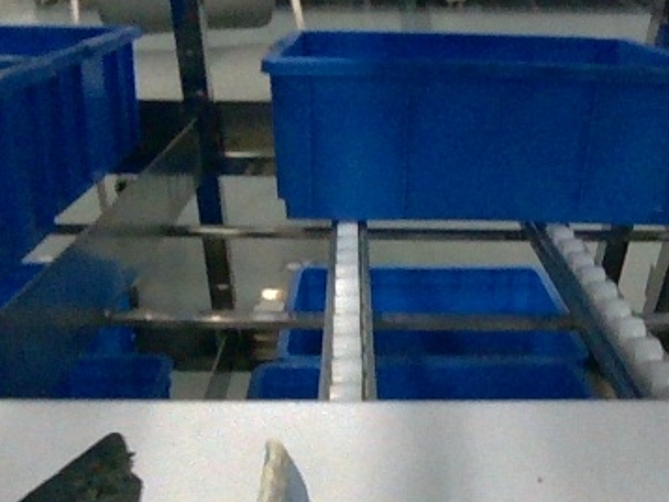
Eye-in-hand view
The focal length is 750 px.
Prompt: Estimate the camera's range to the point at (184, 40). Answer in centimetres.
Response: 102.5

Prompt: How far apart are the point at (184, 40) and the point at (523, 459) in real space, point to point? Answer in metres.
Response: 0.819

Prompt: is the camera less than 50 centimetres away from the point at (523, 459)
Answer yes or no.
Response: Yes.

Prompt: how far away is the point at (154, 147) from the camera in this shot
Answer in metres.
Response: 1.084

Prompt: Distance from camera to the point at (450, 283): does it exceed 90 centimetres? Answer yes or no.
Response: Yes.

